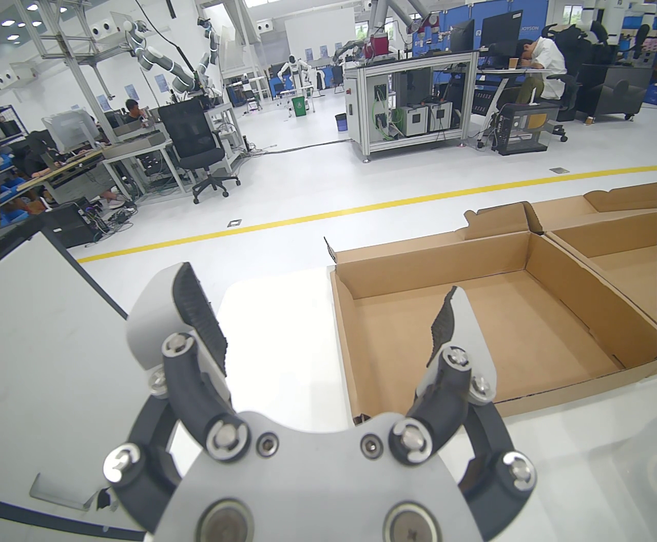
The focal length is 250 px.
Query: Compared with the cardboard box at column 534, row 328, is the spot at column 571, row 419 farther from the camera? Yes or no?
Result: No.
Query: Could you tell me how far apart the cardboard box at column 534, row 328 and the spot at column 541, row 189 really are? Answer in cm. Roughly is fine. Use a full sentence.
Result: The Euclidean distance from the cardboard box at column 534, row 328 to the spot at column 541, row 189 measures 230 cm.
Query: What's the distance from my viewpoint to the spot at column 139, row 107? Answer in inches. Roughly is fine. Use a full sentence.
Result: Looking through the camera, the spot at column 139, row 107 is about 146 in away.
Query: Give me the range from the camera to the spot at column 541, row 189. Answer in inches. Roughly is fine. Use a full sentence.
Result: The depth of the spot at column 541, row 189 is 74 in.
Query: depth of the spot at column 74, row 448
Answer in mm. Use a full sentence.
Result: The camera is separated from the spot at column 74, row 448 by 356 mm.
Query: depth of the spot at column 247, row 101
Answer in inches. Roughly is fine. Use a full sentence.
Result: In camera coordinates, the spot at column 247, row 101 has a depth of 229 in.
